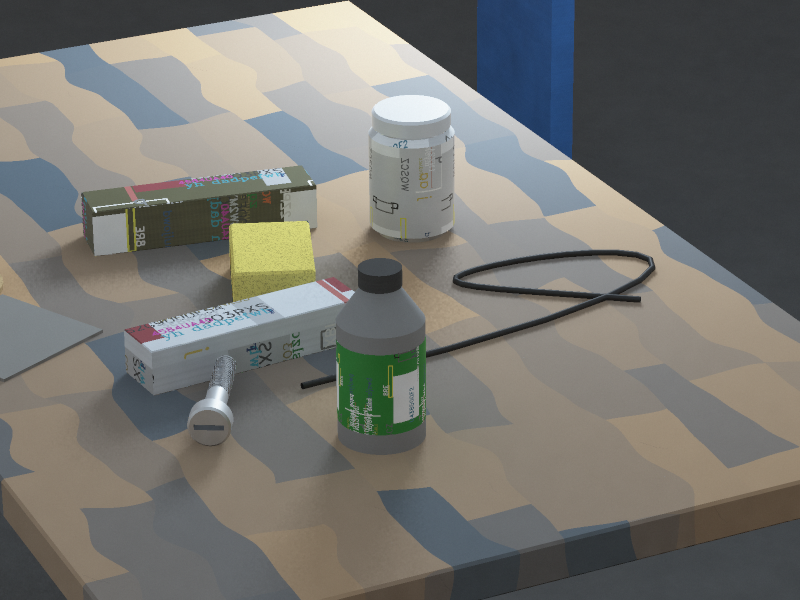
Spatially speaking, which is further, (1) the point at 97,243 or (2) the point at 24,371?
(1) the point at 97,243

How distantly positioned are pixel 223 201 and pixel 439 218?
0.169 meters

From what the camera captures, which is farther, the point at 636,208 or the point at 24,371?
the point at 636,208

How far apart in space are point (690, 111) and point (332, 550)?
249.8 cm

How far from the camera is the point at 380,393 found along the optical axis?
6.959ft

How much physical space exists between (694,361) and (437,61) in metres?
2.401

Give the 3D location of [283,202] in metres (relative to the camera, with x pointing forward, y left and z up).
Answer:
(2.473, 0.092, 0.077)

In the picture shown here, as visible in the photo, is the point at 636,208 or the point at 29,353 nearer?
the point at 29,353

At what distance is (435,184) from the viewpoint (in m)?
2.442

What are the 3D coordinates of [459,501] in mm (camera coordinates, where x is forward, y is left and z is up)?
(2080, -39, -133)

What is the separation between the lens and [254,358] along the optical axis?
225.8 centimetres

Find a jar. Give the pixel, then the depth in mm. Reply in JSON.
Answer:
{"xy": [411, 168], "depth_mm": 2431}

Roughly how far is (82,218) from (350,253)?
8.47 inches

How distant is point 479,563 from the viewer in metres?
2.009

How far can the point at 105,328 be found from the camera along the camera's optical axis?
2.326m

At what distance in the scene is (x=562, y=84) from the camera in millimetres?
3815

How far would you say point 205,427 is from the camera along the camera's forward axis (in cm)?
215.1

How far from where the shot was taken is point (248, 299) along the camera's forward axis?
228.8cm
